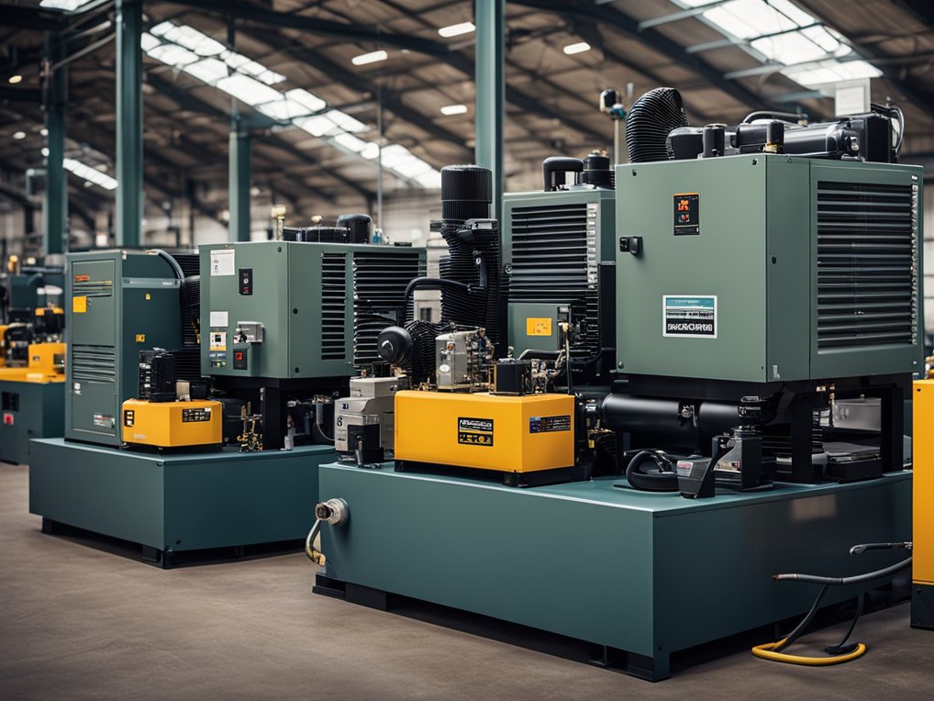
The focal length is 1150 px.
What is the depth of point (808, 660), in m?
3.811
